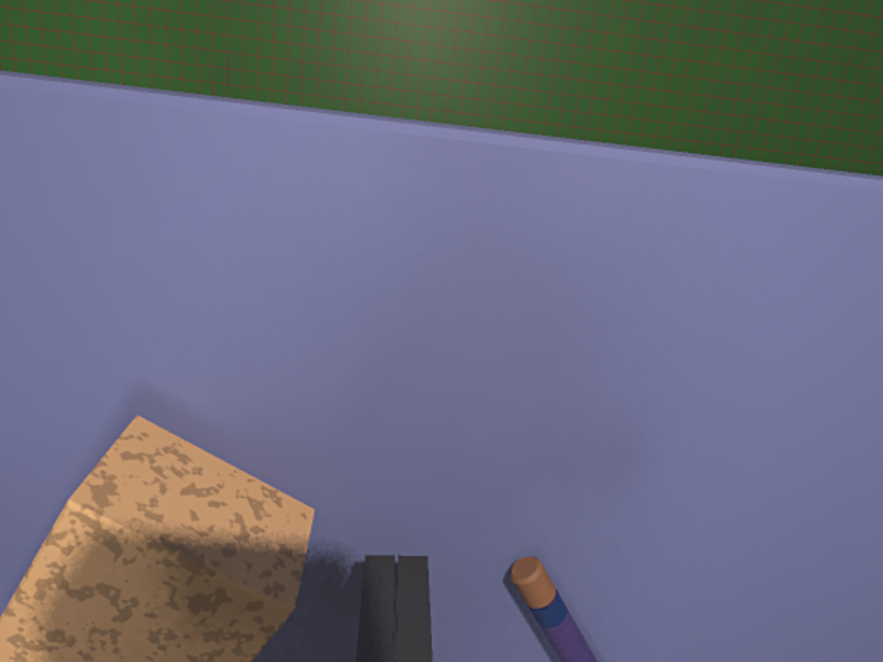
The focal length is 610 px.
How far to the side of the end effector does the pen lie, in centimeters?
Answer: Right by 4.8 cm.
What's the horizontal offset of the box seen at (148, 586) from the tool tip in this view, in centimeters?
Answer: Left by 5.3 cm.
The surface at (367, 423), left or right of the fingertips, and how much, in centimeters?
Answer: Left by 0.7 cm.
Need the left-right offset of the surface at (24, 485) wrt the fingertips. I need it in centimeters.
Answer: Left by 10.0 cm.
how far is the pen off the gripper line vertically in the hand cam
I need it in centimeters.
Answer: Down by 2.6 cm.
